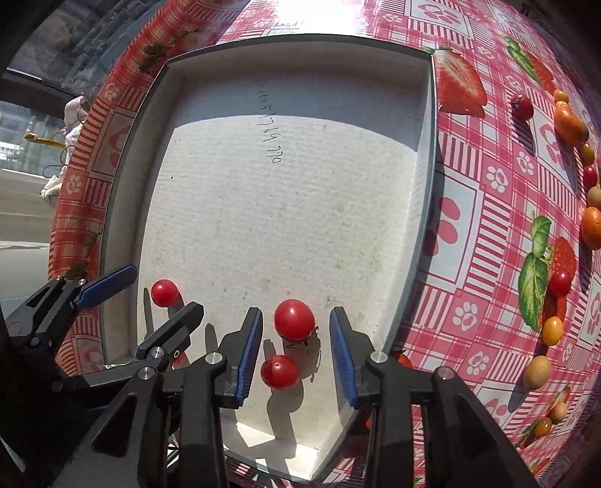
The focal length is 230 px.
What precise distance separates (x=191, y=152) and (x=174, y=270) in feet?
0.296

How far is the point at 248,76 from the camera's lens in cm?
13.8

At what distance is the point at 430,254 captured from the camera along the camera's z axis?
118 millimetres

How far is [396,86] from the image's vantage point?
11.3cm

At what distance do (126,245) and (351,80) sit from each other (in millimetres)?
218

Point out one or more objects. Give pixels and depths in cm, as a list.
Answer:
- red strawberry-print tablecloth [488, 210]: 10.6 cm
- tomato [294, 319]: 11.5 cm

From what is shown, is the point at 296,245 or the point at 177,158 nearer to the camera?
the point at 296,245

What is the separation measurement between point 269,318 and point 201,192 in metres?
0.097

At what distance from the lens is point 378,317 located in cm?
12.4

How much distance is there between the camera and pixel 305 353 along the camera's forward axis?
0.134 meters

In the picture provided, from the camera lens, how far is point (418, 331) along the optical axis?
0.394ft

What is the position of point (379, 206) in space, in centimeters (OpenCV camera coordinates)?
(4.7, -2.8, 12.1)

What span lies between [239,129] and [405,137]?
0.109 m

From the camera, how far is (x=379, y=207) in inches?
4.78

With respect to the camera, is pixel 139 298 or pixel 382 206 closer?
pixel 382 206

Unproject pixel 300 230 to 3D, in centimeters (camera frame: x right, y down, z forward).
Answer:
(0.3, -1.5, 13.2)

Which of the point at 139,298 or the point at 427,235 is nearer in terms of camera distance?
the point at 427,235

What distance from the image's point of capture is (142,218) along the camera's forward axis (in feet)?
0.541
